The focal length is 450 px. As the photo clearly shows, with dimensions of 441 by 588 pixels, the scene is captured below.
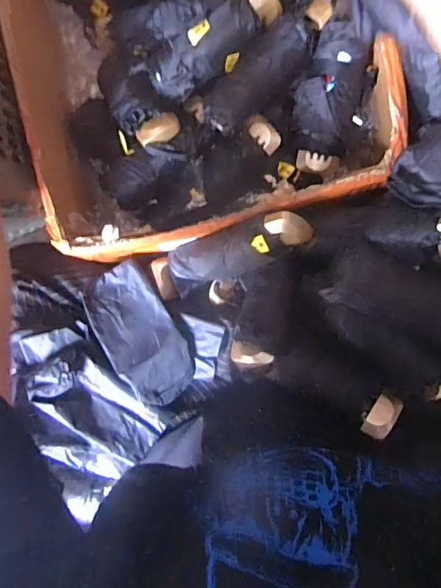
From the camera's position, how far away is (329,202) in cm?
45.0

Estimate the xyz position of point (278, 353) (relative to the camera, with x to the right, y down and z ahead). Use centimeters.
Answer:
(6.1, 6.2, 47.1)

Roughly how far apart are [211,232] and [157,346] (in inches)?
5.89

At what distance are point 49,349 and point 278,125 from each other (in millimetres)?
391

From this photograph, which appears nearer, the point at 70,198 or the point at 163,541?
the point at 163,541

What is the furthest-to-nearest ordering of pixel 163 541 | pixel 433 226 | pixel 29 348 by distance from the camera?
1. pixel 29 348
2. pixel 433 226
3. pixel 163 541

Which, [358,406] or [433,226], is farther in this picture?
[358,406]

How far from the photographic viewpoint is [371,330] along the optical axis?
0.463 m

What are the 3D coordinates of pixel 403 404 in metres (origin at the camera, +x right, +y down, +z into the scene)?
(0.186, 0.112, 0.461)

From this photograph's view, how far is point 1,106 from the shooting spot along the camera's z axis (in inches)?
18.38

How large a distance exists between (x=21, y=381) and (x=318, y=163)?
17.17 inches

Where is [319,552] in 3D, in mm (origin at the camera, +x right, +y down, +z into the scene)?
(62, 162, 283)

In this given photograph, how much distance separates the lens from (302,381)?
47.6 cm

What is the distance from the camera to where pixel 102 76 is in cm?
60.8

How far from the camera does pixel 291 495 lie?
0.316 metres

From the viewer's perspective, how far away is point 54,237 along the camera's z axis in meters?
0.485

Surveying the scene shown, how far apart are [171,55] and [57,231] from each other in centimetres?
24.6

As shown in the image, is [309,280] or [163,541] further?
[309,280]

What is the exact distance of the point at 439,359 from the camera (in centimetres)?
44.9

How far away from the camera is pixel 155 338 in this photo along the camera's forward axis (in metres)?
0.526

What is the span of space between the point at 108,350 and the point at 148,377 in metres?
0.056

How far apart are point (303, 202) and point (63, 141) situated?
0.313m

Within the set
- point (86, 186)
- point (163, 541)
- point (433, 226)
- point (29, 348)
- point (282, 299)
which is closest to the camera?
point (163, 541)
